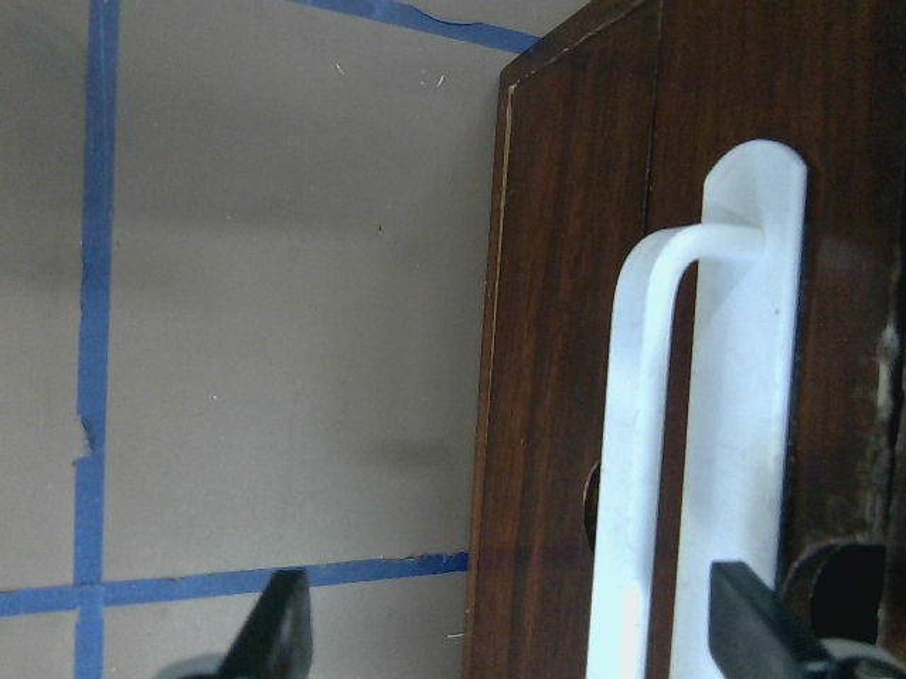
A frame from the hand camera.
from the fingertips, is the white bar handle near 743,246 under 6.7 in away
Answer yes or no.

yes

